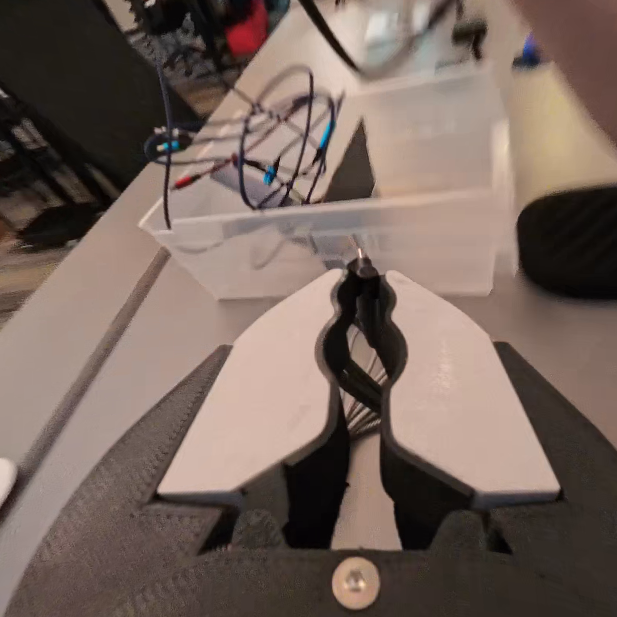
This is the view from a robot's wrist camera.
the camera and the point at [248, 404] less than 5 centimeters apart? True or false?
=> false
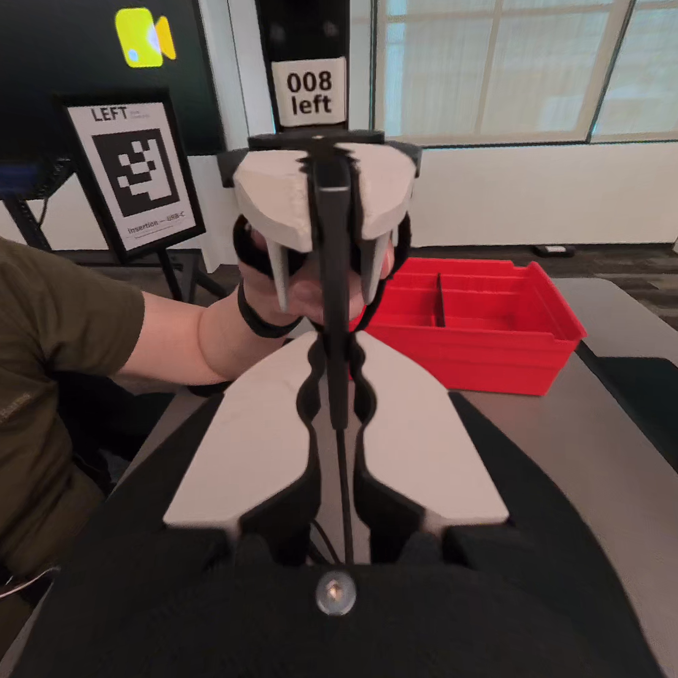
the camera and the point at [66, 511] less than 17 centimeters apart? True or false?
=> false
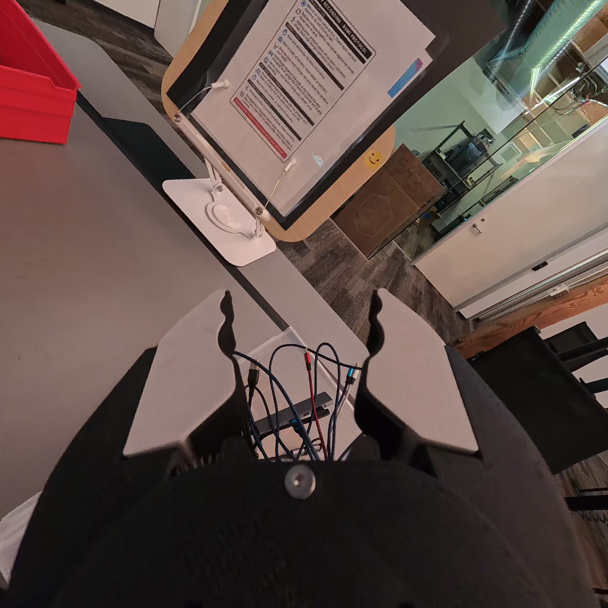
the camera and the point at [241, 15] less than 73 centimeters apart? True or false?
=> true
